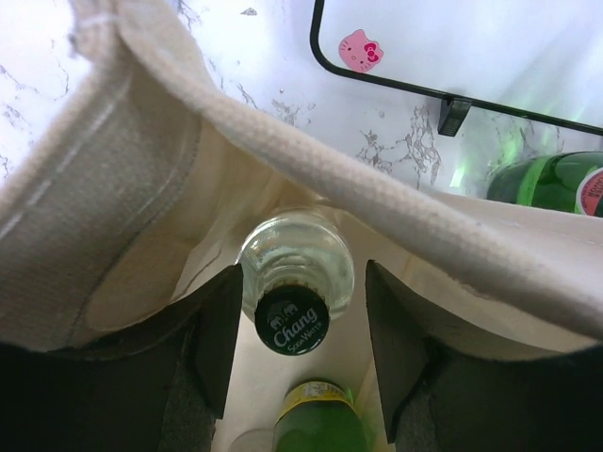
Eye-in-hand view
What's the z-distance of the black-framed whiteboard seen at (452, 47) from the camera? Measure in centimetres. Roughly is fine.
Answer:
23cm
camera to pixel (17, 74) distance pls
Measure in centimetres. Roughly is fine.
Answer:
28cm
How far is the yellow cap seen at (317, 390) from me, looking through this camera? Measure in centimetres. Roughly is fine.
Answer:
29cm
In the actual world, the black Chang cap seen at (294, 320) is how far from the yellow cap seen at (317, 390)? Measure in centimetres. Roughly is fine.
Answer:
18cm
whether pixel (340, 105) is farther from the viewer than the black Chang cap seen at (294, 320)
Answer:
Yes
